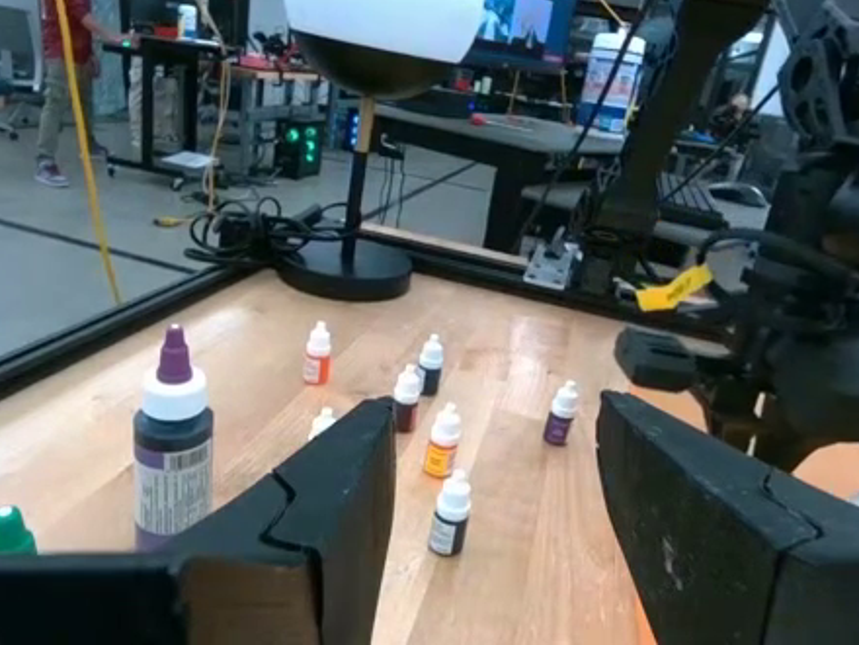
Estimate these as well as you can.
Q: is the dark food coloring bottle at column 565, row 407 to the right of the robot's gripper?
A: Yes
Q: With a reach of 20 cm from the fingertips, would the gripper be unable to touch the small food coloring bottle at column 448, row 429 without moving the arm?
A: Yes
